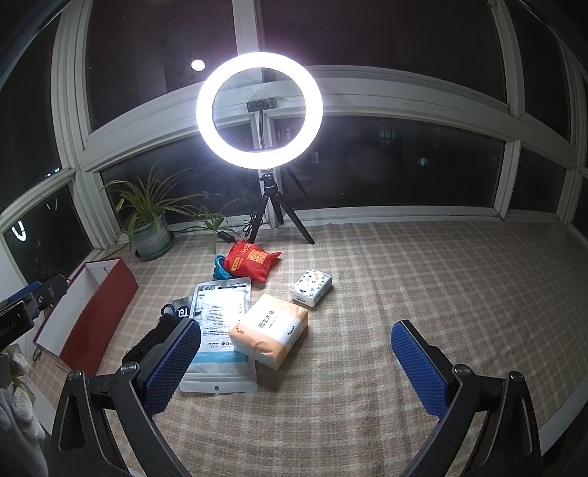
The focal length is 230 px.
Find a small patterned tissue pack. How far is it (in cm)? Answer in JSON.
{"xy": [311, 286], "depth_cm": 42.0}
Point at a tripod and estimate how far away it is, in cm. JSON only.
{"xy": [270, 188], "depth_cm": 50.0}
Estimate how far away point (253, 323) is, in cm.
33.2
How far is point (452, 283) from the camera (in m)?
0.412
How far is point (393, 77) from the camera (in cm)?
41.3
